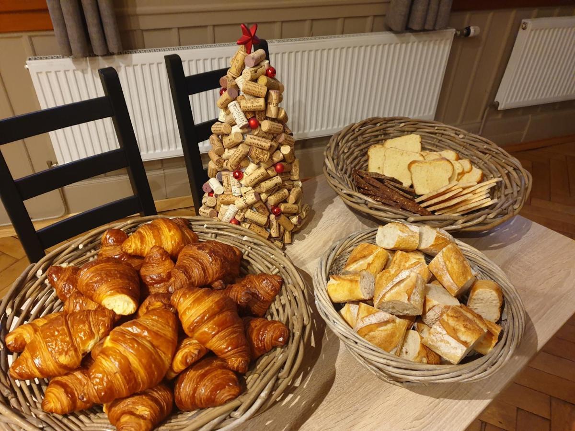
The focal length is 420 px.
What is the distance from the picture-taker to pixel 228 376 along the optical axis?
2.34ft

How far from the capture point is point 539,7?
2.72m

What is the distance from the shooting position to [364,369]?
2.81 ft

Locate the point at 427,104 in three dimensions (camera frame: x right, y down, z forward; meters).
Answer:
(0.92, -0.73, 2.75)

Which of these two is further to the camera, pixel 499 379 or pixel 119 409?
pixel 499 379

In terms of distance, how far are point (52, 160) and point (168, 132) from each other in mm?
624

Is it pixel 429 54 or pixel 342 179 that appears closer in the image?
pixel 342 179

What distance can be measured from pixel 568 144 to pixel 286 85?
2604 millimetres

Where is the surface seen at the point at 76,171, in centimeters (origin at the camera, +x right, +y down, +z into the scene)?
(-60, -12, 118)

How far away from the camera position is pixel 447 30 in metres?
2.48

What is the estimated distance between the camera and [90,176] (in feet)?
3.94

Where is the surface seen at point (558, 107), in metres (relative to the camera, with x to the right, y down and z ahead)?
(2.18, -0.87, 3.35)

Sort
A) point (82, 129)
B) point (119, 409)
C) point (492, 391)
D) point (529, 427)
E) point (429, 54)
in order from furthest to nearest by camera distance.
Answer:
point (429, 54) > point (82, 129) > point (529, 427) > point (492, 391) > point (119, 409)

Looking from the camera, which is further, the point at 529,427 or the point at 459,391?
the point at 529,427

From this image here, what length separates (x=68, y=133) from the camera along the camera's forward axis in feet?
6.84

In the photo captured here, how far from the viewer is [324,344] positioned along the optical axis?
2.97ft

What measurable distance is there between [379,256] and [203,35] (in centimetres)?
167

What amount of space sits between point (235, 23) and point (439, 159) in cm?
135

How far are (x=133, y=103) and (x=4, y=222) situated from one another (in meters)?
1.01

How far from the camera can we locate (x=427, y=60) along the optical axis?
255 cm

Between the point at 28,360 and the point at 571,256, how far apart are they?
1328mm

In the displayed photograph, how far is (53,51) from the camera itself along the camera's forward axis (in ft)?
6.30

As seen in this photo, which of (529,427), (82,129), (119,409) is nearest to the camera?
(119,409)
